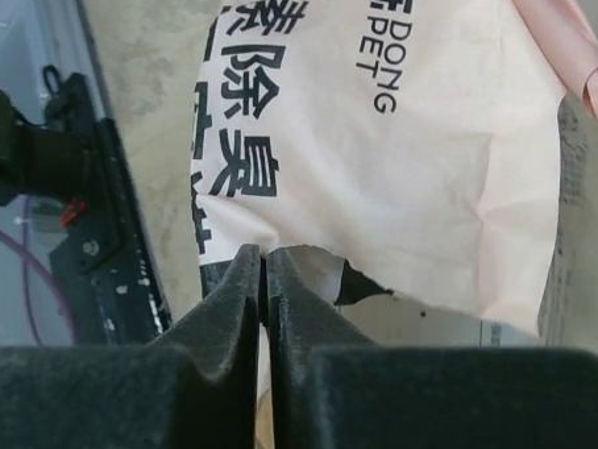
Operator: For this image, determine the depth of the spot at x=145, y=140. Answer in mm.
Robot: 445mm
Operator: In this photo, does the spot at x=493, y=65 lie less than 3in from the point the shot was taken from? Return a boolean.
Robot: false
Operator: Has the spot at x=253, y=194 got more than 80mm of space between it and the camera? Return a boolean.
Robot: true
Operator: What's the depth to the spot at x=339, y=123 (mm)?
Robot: 165mm
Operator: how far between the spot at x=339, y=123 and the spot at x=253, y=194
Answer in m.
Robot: 0.036m
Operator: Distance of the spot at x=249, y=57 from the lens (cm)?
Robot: 16.3cm
